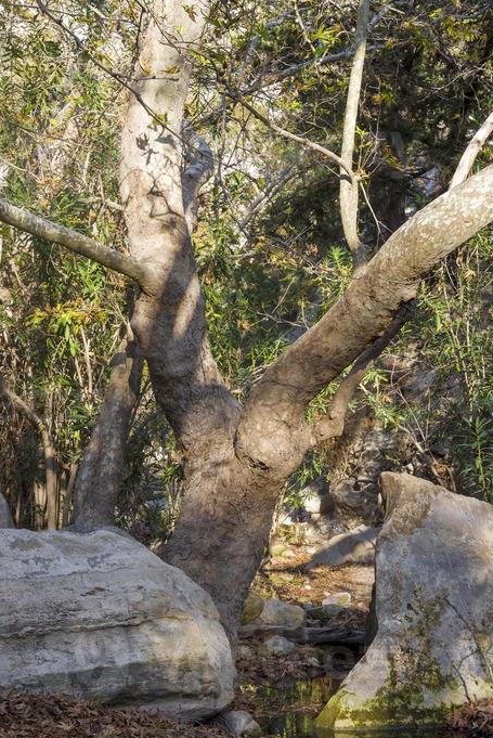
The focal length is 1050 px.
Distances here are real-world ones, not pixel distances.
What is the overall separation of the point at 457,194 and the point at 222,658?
321 cm

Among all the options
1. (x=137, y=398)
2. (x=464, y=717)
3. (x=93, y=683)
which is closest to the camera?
(x=93, y=683)

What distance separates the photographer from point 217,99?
11633mm

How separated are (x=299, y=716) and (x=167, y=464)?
399cm

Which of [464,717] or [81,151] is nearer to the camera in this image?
[464,717]

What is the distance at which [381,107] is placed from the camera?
12151 mm

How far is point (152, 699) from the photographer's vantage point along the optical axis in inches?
237

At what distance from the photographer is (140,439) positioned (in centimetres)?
1048

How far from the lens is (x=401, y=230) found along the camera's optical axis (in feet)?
22.0

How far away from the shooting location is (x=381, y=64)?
12.0 meters

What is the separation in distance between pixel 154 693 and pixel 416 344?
578cm

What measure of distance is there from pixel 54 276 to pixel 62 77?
1.88 metres

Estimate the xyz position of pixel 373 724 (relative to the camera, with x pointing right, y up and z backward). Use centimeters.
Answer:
(84, -236, -683)

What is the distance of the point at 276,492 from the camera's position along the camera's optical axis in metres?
7.63

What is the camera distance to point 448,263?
10.3 meters

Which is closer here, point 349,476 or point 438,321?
point 438,321

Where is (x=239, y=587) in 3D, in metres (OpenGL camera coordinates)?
(-0.05, -1.57, -7.48)

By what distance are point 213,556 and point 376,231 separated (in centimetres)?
660

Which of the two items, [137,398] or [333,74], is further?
[333,74]

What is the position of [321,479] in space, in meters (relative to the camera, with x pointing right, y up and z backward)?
(1.04, -1.54, -14.57)

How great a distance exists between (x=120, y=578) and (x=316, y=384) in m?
2.00

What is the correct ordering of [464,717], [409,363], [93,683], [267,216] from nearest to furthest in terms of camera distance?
[93,683], [464,717], [409,363], [267,216]

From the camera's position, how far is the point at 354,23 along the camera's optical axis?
426 inches
